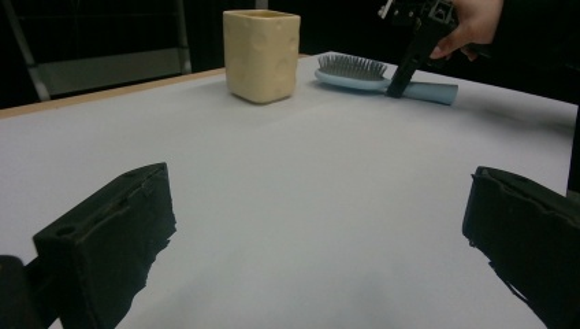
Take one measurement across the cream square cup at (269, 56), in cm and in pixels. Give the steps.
True span ≈ 10.0 cm
Opposite edges: (225, 56), (297, 56)
Apparent span = 297 - 225 = 72 px
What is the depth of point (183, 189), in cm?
24.6
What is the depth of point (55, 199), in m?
0.228
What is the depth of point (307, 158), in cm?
30.1
